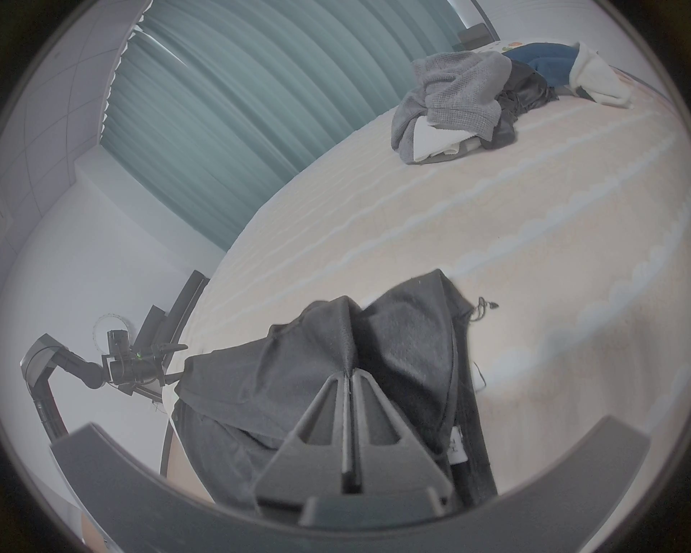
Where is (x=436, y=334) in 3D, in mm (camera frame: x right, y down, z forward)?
(50, 31, 93)

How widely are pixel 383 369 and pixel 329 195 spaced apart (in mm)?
397

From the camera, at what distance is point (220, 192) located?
1625 millimetres

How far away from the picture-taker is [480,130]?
0.487 feet

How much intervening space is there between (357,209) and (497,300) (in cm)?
23.2

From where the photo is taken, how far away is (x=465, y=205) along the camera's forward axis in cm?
15.3

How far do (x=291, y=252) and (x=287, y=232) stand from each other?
122 millimetres

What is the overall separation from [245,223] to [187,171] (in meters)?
0.87

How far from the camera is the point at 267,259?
1.398 ft

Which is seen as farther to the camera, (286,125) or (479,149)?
(286,125)

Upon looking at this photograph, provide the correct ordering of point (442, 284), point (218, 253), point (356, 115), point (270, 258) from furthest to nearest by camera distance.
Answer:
point (218, 253)
point (356, 115)
point (270, 258)
point (442, 284)

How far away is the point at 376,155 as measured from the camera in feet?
1.28

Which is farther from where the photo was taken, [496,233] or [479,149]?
[479,149]

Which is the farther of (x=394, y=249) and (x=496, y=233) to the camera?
(x=394, y=249)

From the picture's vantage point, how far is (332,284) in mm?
214

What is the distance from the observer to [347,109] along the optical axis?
3.434ft

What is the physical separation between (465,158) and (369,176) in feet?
0.60

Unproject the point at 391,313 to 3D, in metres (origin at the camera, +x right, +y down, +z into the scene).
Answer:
(0.028, 0.022, 0.112)

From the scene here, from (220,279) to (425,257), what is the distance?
0.87 m

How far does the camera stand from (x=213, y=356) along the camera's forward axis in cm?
28.4

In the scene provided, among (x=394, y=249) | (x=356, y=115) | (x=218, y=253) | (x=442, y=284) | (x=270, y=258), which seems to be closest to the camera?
(x=442, y=284)

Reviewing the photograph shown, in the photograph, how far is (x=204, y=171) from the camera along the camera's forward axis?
4.688 ft

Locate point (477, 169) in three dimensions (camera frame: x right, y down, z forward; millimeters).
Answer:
(151, -123, 168)
